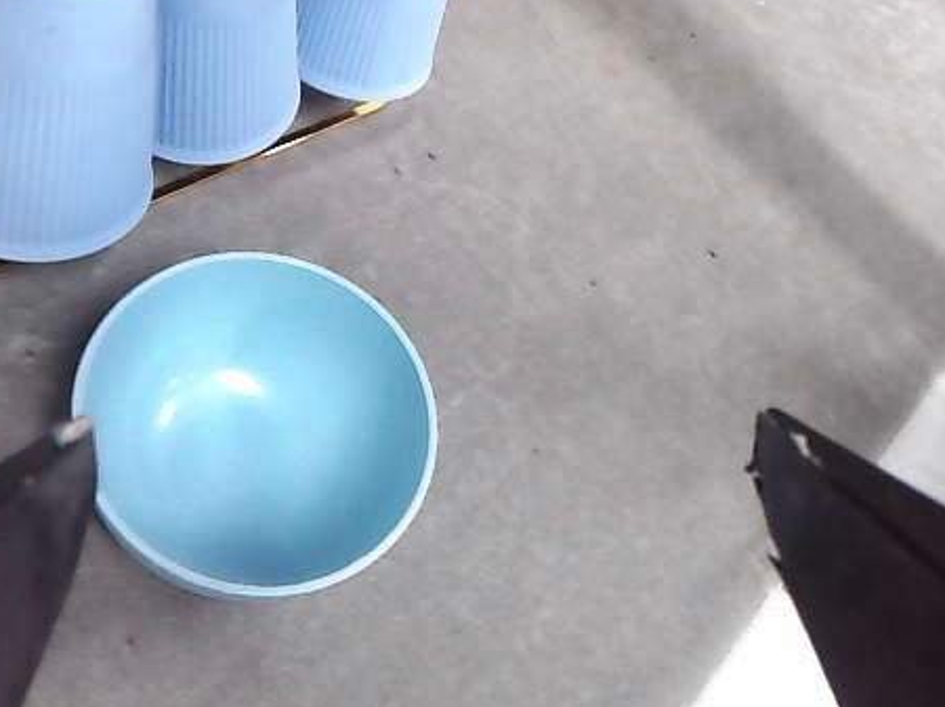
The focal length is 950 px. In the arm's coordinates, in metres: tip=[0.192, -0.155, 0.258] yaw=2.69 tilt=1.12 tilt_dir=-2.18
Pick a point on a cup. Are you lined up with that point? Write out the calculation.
Cup: pixel (26, 162)
Where the gripper would land if lowered straight down: below the picture
Error right in the picture ≈ -0.090 m
Error up in the picture ≈ 0.153 m
Picture right, in the arm's axes = (cos(yaw), sin(yaw)) = (cos(2.69), sin(2.69)) = (-0.900, 0.436)
Picture up, in the arm's axes = (-sin(yaw), cos(yaw)) = (-0.436, -0.900)
Move = error right × picture right + error up × picture up = -0.090 × (-0.900, 0.436) + 0.153 × (-0.436, -0.900) = (0.014, -0.177) m
New position = tip + move = (0.192, -0.155) + (0.014, -0.177) = (0.206, -0.332) m
Distance to move = √(0.014² + (-0.177)²) = 0.178 m
Lined up (within 0.02 m)? 0.178 ≥ 0.02, so no
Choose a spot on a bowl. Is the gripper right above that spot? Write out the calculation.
Bowl: pixel (255, 393)
Where the gripper would land if lowered straight down: below the picture
Error right in the picture ≈ -0.002 m
Error up in the picture ≈ 0.133 m
Picture right, in the arm's axes = (cos(yaw), sin(yaw)) = (cos(2.69), sin(2.69)) = (-0.900, 0.436)
Picture up, in the arm's axes = (-sin(yaw), cos(yaw)) = (-0.436, -0.900)
Move = error right × picture right + error up × picture up = -0.002 × (-0.900, 0.436) + 0.133 × (-0.436, -0.900) = (-0.056, -0.121) m
New position = tip + move = (0.192, -0.155) + (-0.056, -0.121) = (0.136, -0.276) m
Distance to move = √((-0.056)² + (-0.121)²) = 0.133 m
Lined up (within 0.02 m)? 0.133 ≥ 0.02, so no
